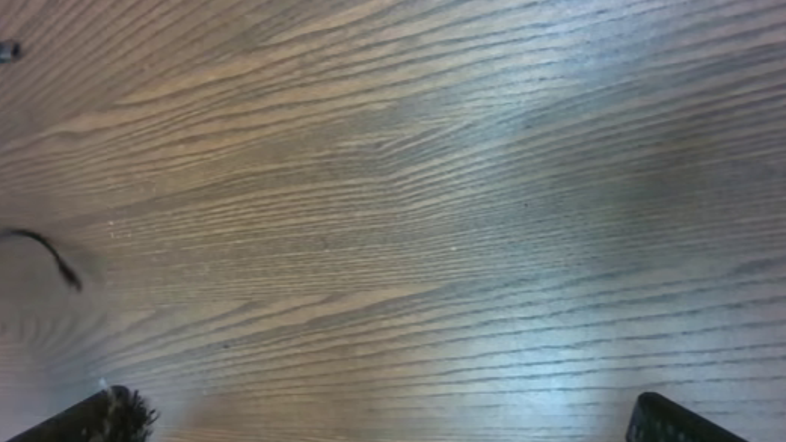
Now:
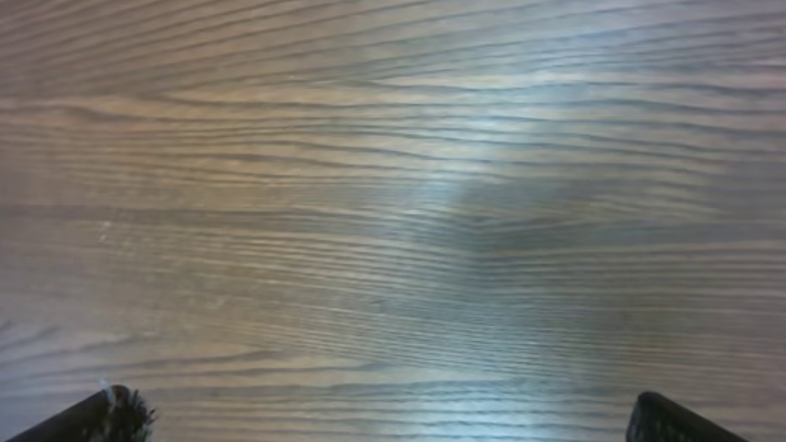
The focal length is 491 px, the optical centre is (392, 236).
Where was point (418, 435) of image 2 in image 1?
[386, 351]
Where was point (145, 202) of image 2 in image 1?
[131, 197]
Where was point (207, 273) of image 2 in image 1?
[191, 246]
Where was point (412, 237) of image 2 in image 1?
[330, 176]
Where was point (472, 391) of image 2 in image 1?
[417, 303]
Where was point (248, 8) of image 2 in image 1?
[150, 9]
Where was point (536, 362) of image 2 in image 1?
[462, 266]
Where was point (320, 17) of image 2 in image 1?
out of view
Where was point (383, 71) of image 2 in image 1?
[265, 32]
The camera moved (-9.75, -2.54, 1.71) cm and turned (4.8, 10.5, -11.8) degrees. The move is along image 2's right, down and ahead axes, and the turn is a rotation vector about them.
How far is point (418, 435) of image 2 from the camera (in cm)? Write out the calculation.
In image 1: (386, 351)
Lens distortion: small
Without the rotation = (386, 351) rotated by (-4.8, -10.5, 11.8) degrees = (265, 385)
Shift in x = 265 - 418 = -153 px
Pixels from centre = 265 - 392 = -127 px
Depth = (focal length × move right - pixels from centre × move ahead) / shift = (491 × (-9.75) - (-127) × 1.71) / (-153) = (-4787.25 - (-217.17)) / (-153) = -4570.08 / (-153) = 29.9 cm
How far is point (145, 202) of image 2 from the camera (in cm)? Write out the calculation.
In image 1: (131, 197)
Lens distortion: small
Without the rotation = (131, 197) rotated by (-4.8, -10.5, 11.8) degrees = (17, 167)
Shift in x = 17 - 145 = -128 px
Pixels from centre = 17 - 392 = -375 px
Depth = (focal length × move right - pixels from centre × move ahead) / shift = (491 × (-9.75) - (-375) × 1.71) / (-128) = (-4787.25 - (-641.25)) / (-128) = -4146 / (-128) = 32.4 cm
